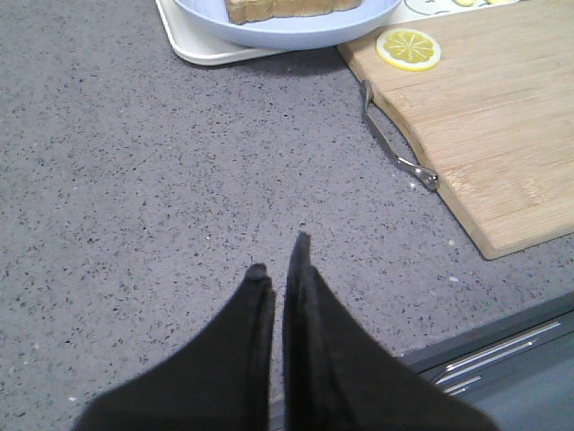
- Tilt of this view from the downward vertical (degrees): 34°
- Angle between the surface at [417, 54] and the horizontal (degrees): 1°
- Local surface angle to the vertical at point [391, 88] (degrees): 90°
